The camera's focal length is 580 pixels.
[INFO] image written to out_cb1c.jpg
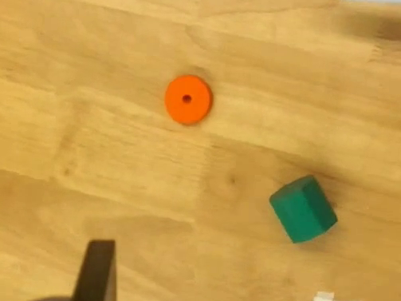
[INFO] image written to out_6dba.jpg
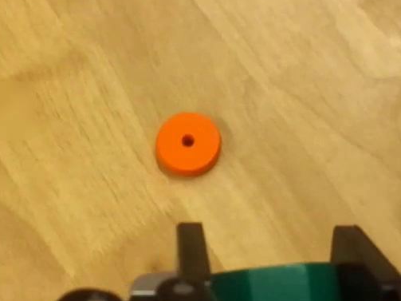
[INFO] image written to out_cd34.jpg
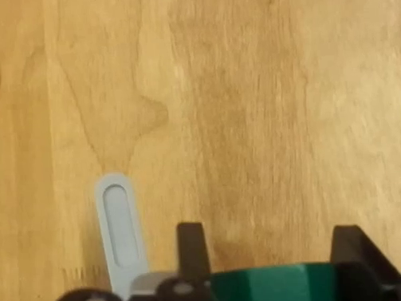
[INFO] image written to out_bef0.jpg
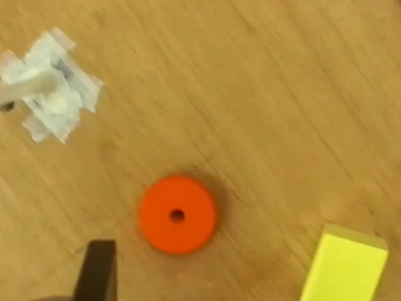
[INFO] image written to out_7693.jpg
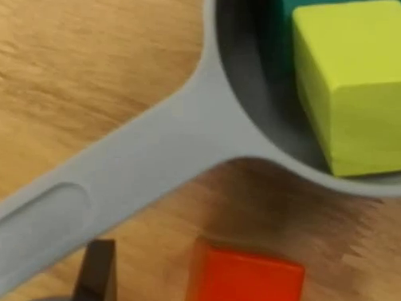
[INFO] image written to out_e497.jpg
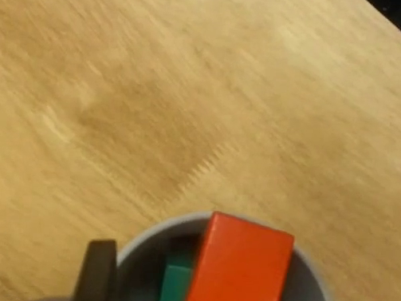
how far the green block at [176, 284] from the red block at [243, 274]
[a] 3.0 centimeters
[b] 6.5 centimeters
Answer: a
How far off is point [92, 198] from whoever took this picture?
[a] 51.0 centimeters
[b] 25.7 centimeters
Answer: b
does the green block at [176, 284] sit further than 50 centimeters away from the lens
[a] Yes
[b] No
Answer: b
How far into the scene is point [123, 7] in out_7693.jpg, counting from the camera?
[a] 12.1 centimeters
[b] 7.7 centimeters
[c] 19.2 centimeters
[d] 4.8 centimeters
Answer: c
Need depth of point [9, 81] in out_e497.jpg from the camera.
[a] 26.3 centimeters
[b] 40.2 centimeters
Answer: a
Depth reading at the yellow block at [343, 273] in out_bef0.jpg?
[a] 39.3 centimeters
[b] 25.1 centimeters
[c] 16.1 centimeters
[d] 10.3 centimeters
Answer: b
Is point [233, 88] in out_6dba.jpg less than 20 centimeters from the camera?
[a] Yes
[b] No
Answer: b
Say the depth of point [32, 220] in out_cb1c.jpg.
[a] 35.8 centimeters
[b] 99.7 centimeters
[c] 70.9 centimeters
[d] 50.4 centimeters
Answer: d
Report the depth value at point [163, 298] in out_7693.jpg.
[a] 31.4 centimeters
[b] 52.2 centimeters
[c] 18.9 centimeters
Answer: c
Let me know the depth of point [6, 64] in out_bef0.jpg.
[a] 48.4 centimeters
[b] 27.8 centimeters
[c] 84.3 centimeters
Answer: b
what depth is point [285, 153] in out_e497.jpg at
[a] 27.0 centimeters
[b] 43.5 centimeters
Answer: a
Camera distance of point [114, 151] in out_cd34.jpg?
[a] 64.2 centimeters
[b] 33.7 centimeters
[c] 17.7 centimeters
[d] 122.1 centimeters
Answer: b
